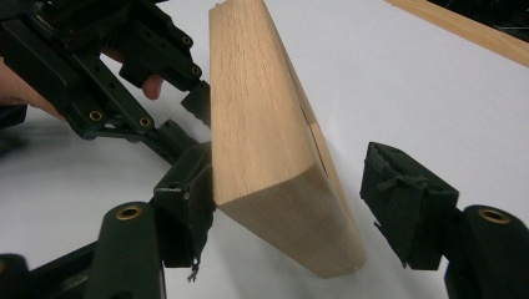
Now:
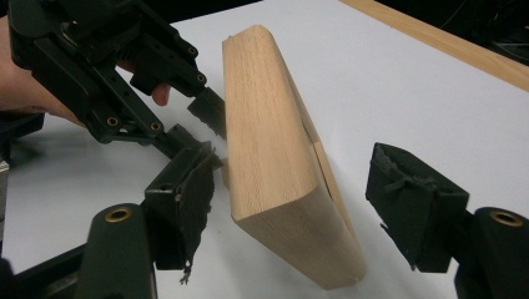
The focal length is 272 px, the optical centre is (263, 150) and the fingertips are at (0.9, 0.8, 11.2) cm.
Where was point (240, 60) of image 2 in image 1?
[227, 28]
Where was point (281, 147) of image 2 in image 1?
[272, 120]
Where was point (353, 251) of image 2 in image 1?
[353, 238]
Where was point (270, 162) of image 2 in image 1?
[258, 138]
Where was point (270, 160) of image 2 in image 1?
[258, 135]
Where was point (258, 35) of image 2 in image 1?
[249, 1]
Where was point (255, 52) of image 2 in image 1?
[244, 19]
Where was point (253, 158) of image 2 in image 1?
[240, 134]
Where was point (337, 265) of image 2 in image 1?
[335, 254]
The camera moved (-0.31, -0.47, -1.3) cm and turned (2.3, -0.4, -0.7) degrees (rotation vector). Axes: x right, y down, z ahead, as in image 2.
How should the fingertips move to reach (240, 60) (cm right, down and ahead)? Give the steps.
Match in image 1: (227, 28)
Lens distortion: small
Corrected for the turn = (227, 28) rotated by (-2.3, 0.4, 0.7) degrees = (231, 41)
Parallax in y = 41 − 60 = -19 px
Pixels from centre = 41 − 150 = -109 px
Depth = (focal length × move down − pixels from centre × move ahead) ÷ parallax = (272 × (-0.47) − (-109) × (-1.3)) ÷ (-19) = (-127.84 − 141.7) ÷ (-19) = -269.54 ÷ (-19) = 14.2 cm
Right of the camera = (x − centre x) × depth ÷ focal length = (240 − 263) × 14.2 ÷ 272 = -1.2 cm
Down from the camera = (y − centre y) × depth ÷ focal length = (60 − 150) × 14.2 ÷ 272 = -4.7 cm
From the fingertips = (right, down, depth) − fingertips = (-1.2, -4.7, 14.2) − (0.9, 0.8, 11.2) = (-2.1, -5.5, 3.0) cm
Would closing now pinch that exact spot? no
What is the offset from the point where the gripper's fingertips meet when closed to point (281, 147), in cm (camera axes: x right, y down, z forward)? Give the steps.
Match in image 1: (272, 120)
Lens distortion: small
Corrected for the turn = (272, 120) rotated by (-2.3, 0.4, 0.7) degrees = (274, 131)
Parallax in y = 131 − 147 = -16 px
Pixels from centre = 131 − 150 = -19 px
Depth = (focal length × move down − pixels from centre × move ahead) ÷ parallax = (272 × (-0.47) − (-19) × (-1.3)) ÷ (-16) = (-127.84 − 24.7) ÷ (-16) = -152.54 ÷ (-16) = 9.5 cm
Right of the camera = (x − centre x) × depth ÷ focal length = (281 − 263) × 9.5 ÷ 272 = 0.6 cm
Down from the camera = (y − centre y) × depth ÷ focal length = (147 − 150) × 9.5 ÷ 272 = -0.1 cm
From the fingertips = (right, down, depth) − fingertips = (0.6, -0.1, 9.5) − (0.9, 0.8, 11.2) = (-0.3, -0.9, -1.7) cm
Would closing now pinch that exact spot? maybe
